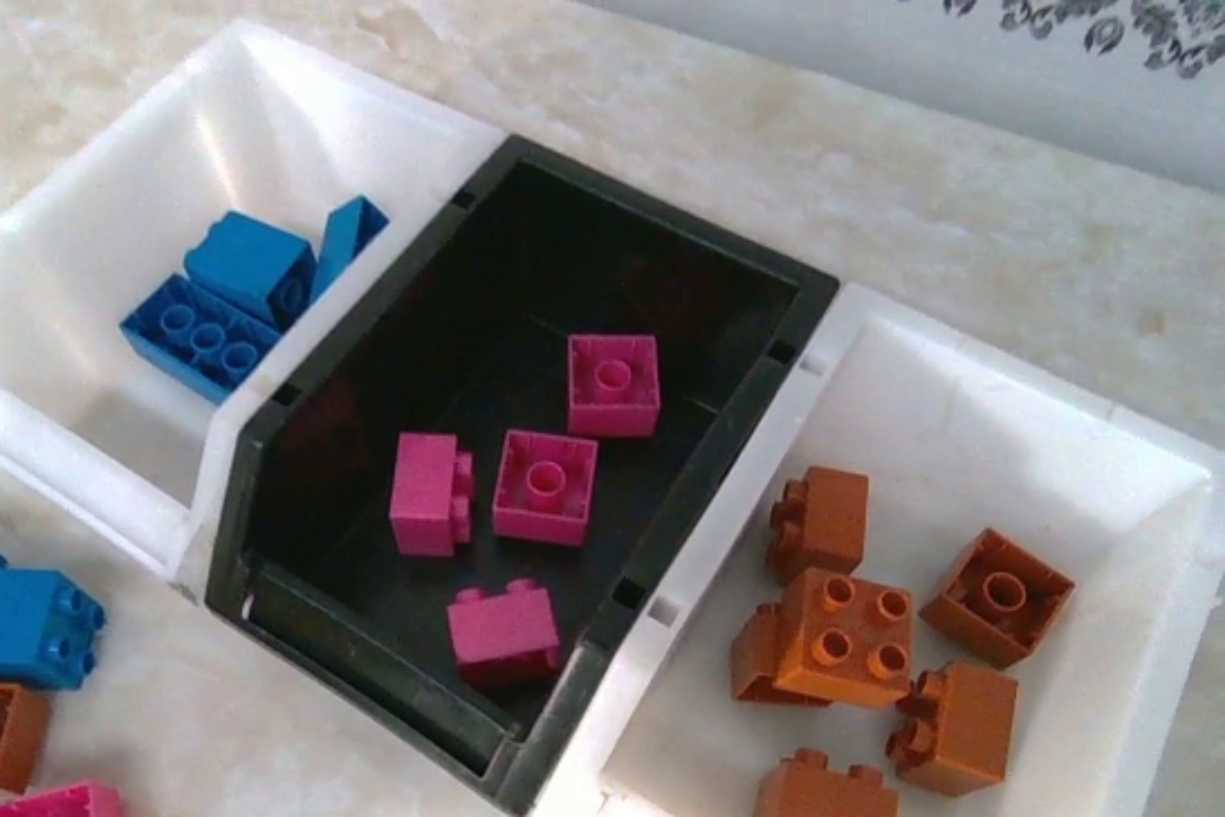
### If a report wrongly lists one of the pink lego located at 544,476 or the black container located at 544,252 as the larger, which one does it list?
The pink lego

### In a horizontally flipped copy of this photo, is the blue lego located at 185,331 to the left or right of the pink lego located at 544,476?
Right

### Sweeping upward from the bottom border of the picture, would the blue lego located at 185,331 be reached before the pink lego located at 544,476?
No

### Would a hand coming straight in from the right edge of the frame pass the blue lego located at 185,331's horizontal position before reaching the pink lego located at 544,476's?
No

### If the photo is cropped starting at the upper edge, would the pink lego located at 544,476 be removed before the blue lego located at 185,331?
No

